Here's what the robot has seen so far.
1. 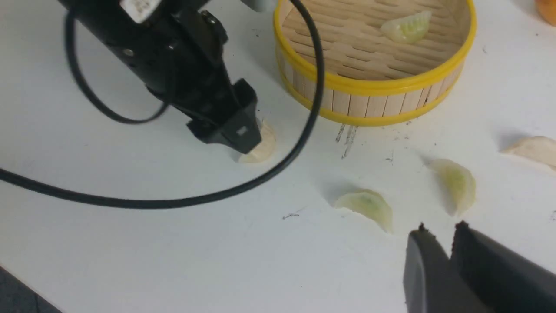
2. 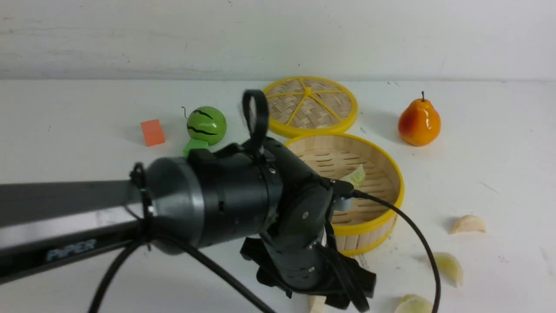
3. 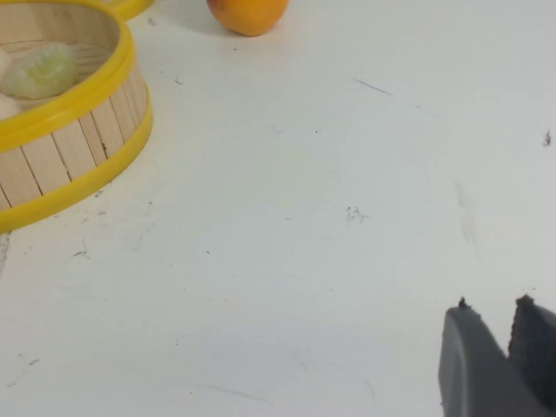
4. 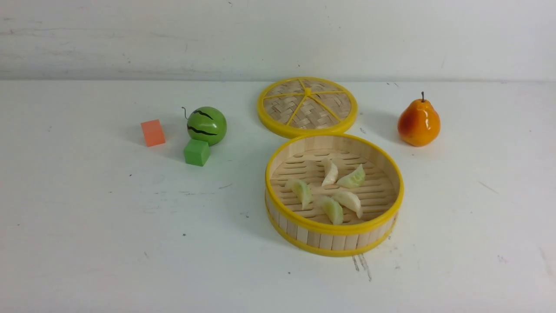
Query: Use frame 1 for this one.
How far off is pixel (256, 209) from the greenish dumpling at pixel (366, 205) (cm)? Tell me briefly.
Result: roughly 11.1 centimeters
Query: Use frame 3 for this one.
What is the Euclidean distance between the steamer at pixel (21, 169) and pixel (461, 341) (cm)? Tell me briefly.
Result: Straight line: 28.5 centimeters.
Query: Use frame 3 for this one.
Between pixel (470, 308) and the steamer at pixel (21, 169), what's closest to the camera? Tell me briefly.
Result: Pretty sure it's pixel (470, 308).
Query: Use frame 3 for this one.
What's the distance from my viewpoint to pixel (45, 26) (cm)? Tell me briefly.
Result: Its depth is about 44.9 centimeters.
